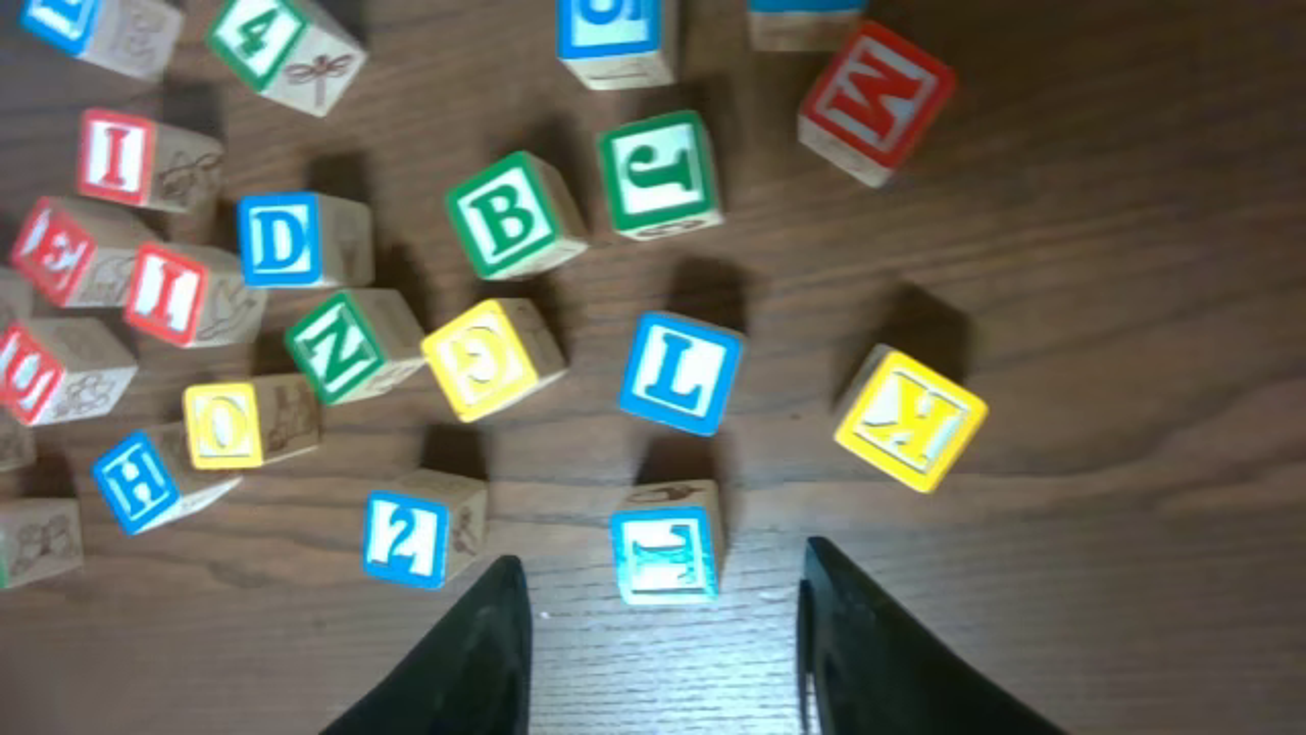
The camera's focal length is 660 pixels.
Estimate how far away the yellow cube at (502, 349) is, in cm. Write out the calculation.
Real size ≈ 3.8 cm
Edge pixels: (440, 381), (546, 328)
Size in the image = √((546 - 440)² + (381 - 328)²) = 119 px
Distance = focal length × real size / size in the image = 660 × 3.8 / 119 = 21.1 cm
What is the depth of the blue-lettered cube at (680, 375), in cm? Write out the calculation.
Real size ≈ 3.1 cm
Edge pixels: (666, 424), (696, 321)
Size in the image = √((696 - 666)² + (424 - 321)²) = 107 px
Distance = focal length × real size / size in the image = 660 × 3.1 / 107 = 19.1 cm
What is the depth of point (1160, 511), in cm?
19.8
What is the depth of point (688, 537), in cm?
19.8
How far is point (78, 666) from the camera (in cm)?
29.4
